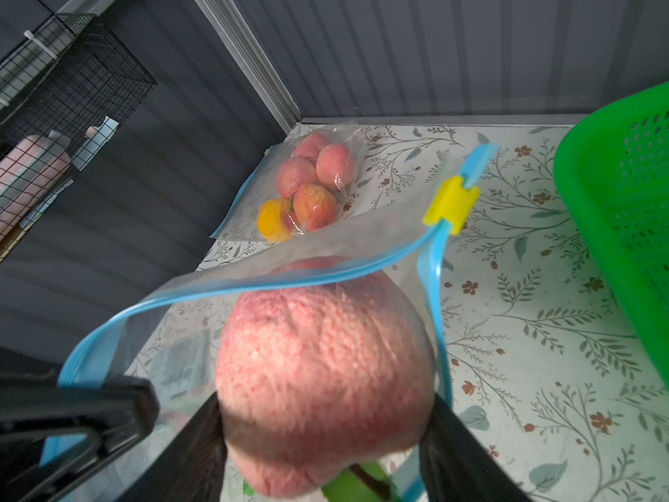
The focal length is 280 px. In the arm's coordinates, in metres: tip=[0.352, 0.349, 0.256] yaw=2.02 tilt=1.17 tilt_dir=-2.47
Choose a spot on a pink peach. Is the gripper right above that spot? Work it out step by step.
Pink peach: pixel (321, 374)
Going straight down, the gripper lands at: (329, 406)
Gap right in the picture ≈ 0.009 m (measured in the arm's xy plane; from this camera angle, the point appears left of the landing spot)
Gap up in the picture ≈ 0.003 m
Picture right, in the arm's axes = (cos(yaw), sin(yaw)) = (cos(2.02), sin(2.02)) = (-0.434, 0.901)
Picture up, in the arm's axes = (-sin(yaw), cos(yaw)) = (-0.901, -0.434)
Move = gap right * picture right + gap up * picture up = 0.009 * (-0.434, 0.901) + 0.003 * (-0.901, -0.434) = (-0.007, 0.007) m
Goal = tip + move = (0.352, 0.349) + (-0.007, 0.007) = (0.345, 0.356) m
Distance to move = sqrt((-0.007)^2 + 0.007^2) = 0.010 m
Lined up (within 0.02 m)? 0.010 < 0.02, so yes
